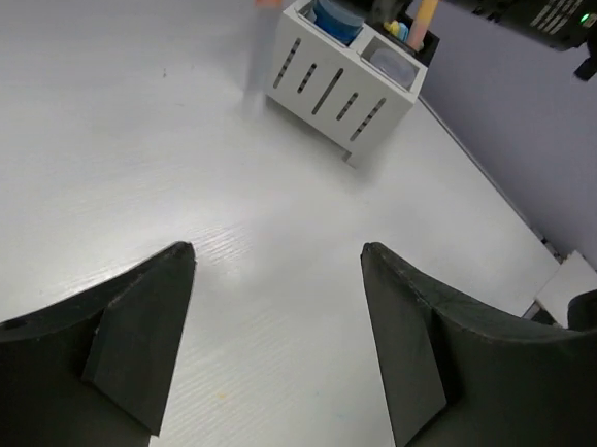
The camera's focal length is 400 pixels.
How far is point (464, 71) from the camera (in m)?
0.744
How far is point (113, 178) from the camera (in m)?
0.398
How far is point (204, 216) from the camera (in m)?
0.419
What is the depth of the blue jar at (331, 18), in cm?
48.6
